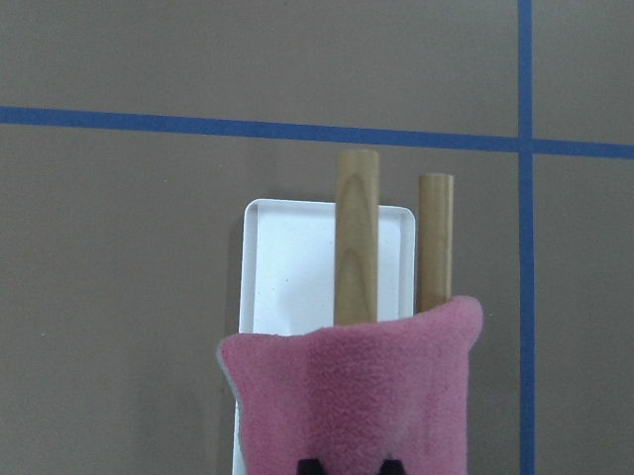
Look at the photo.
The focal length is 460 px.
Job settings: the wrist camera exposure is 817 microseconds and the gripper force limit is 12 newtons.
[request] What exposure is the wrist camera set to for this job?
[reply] The wrist camera exposure is set to 817 microseconds.
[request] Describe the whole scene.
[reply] A pink cloth hangs in front of two wooden sticks at the bottom of the view, partly covering a white tray with rounded corners. The tray rests on a plain brownish-grey surface marked with crossing blue lines.
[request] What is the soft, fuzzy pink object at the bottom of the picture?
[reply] It looks like a piece of pink cloth, perhaps a towel.
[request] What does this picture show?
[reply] It shows a pink cloth and two wooden sticks above a white tray on a brownish-grey surface with blue lines.
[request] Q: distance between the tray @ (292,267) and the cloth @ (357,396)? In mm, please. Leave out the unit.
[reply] 154
